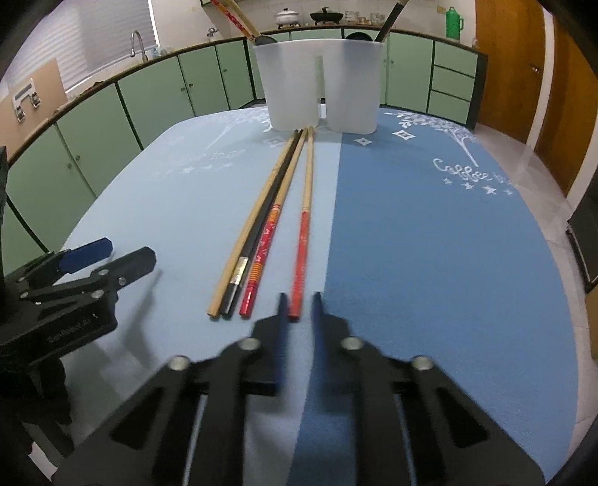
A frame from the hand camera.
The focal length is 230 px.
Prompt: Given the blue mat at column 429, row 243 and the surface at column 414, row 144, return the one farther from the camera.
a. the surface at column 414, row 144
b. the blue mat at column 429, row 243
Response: a

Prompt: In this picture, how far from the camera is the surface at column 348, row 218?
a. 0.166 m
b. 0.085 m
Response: a

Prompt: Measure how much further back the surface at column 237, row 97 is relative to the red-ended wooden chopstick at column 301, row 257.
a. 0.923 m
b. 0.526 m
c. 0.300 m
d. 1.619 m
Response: d

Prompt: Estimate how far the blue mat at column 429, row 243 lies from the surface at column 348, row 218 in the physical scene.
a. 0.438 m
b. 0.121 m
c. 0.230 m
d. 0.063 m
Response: d

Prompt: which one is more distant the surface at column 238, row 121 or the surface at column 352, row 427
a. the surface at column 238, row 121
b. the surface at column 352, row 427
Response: a

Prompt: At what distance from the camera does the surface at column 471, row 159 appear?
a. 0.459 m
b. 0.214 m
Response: b

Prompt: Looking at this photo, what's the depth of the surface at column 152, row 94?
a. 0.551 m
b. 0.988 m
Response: b

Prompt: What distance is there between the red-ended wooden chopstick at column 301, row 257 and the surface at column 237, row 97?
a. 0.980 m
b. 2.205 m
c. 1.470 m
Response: b

